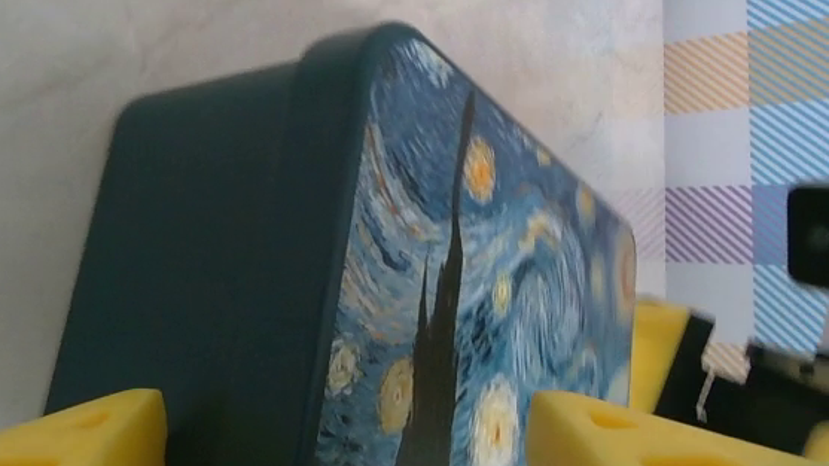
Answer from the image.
The left/right gap between the gripper fingers and the box at column 323, row 334 measures 0.4cm to the left.
In the eye-in-hand camera, the up/down gap between the gripper's aim and the box at column 323, row 334 is 2.0cm up.
